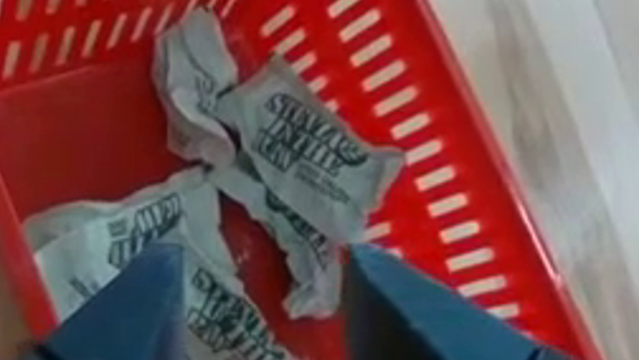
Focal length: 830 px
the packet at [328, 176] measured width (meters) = 0.024
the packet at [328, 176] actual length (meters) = 0.047
